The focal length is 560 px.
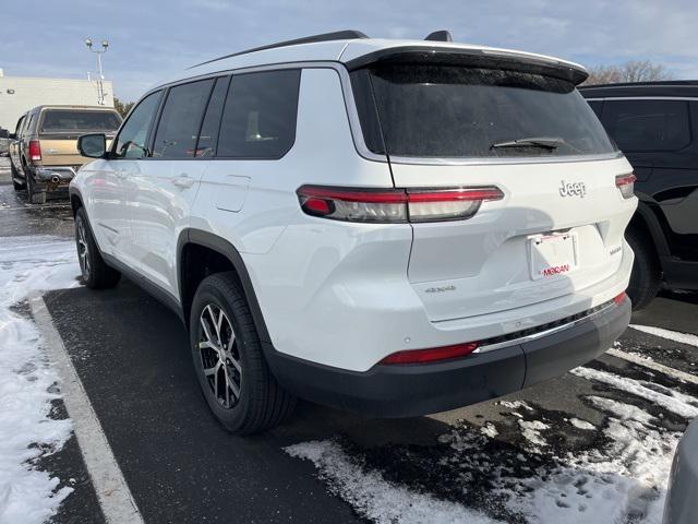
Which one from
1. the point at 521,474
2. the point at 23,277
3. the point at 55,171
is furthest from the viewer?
the point at 55,171

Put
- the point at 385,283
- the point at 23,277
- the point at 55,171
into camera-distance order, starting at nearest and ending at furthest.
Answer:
the point at 385,283, the point at 23,277, the point at 55,171

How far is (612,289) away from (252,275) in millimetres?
1705

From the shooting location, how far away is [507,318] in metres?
2.19

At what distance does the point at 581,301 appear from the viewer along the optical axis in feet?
8.14

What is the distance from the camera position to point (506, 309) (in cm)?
220

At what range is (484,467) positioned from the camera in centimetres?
257

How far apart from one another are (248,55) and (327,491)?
7.19ft

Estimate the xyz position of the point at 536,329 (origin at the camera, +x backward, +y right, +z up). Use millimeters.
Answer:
(-2314, 774, -278)

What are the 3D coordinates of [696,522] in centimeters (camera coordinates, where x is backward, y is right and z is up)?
(-123, 76, -57)

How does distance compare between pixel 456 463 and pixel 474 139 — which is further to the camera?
pixel 456 463

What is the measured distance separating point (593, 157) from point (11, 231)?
9.15 metres

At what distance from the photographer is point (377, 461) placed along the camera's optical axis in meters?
2.64

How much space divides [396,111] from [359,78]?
207 mm

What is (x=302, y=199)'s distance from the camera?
2.15m

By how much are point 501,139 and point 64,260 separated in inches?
240

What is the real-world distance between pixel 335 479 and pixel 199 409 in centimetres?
103

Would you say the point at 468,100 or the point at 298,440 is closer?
the point at 468,100

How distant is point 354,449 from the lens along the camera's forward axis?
2752 mm

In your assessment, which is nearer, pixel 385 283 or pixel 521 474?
pixel 385 283

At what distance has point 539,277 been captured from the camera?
7.57 ft

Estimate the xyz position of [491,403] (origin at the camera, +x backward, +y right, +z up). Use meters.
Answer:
(-3.15, 0.80, -0.80)

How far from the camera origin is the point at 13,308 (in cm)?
489
